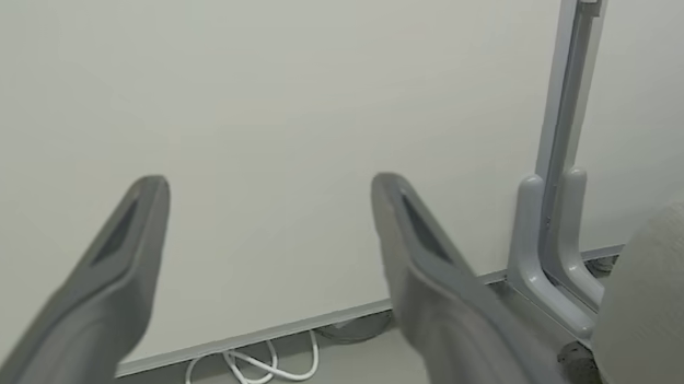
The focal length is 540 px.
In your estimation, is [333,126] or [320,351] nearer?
[333,126]

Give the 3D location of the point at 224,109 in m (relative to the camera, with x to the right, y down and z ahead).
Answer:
(-0.132, -0.094, 0.593)

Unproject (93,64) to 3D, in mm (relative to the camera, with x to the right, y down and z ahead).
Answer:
(-254, -132, 518)

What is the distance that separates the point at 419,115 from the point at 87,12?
414 millimetres

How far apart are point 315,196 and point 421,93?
188mm

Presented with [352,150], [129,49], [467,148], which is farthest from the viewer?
[467,148]

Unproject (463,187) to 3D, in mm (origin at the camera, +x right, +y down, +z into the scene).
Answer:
(171, -8, 778)

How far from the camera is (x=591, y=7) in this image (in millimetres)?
728

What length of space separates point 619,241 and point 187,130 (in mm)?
759

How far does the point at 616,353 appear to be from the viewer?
62.2 cm

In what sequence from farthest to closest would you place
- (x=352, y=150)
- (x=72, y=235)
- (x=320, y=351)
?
1. (x=320, y=351)
2. (x=352, y=150)
3. (x=72, y=235)

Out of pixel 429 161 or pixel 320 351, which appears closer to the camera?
pixel 429 161

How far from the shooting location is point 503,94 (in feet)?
2.407

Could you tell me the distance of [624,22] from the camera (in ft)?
2.479

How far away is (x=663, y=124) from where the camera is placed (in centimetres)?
87.3

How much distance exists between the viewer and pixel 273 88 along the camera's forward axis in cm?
60.4

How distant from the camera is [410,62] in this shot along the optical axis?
658 millimetres

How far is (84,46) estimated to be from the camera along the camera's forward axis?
19.96 inches

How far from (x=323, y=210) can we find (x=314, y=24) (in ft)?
0.791

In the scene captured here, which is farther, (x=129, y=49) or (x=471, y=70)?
(x=471, y=70)

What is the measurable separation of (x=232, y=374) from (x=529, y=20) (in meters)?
0.635

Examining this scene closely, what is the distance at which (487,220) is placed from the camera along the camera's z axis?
2.707ft

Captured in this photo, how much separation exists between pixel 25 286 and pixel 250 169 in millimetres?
295
